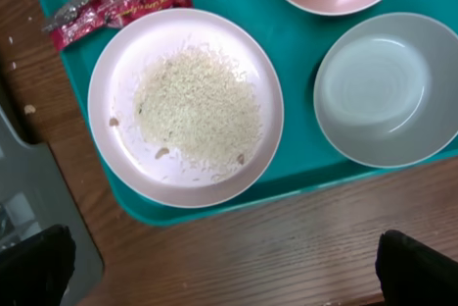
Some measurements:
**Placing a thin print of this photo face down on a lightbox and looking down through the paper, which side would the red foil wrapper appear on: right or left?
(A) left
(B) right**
(B) right

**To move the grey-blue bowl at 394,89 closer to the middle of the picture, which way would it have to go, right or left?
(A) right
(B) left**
(B) left

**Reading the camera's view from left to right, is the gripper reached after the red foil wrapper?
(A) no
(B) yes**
(B) yes

